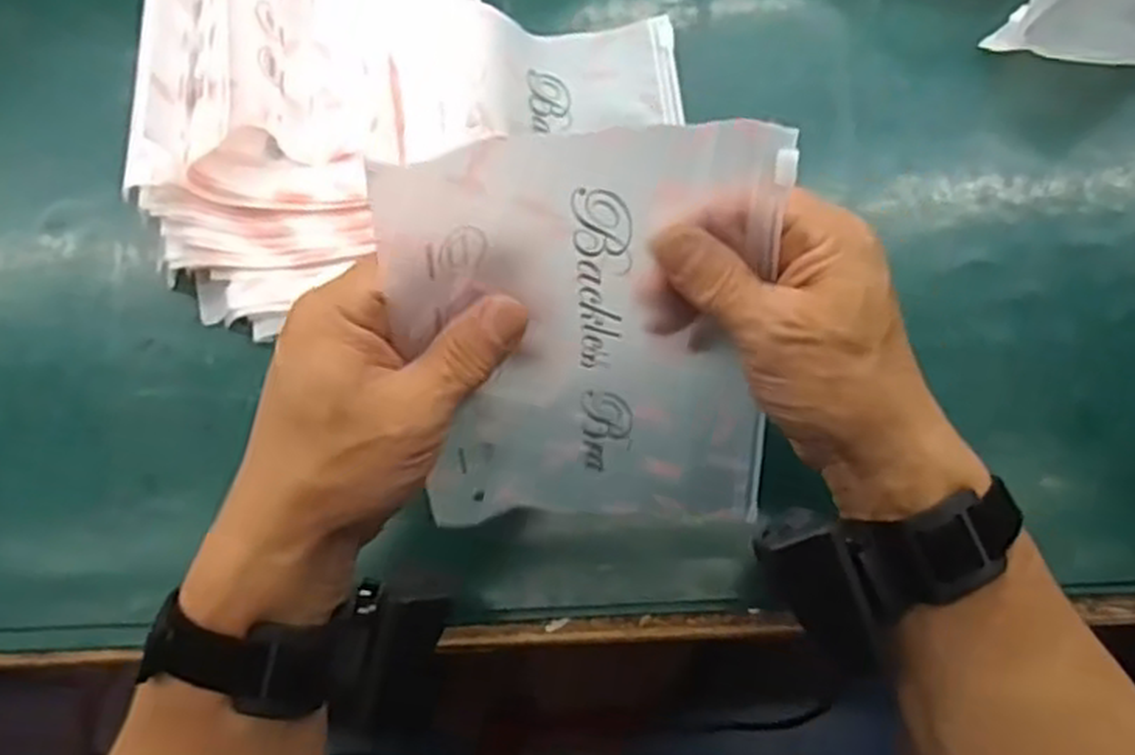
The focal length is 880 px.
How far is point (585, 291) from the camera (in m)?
0.346
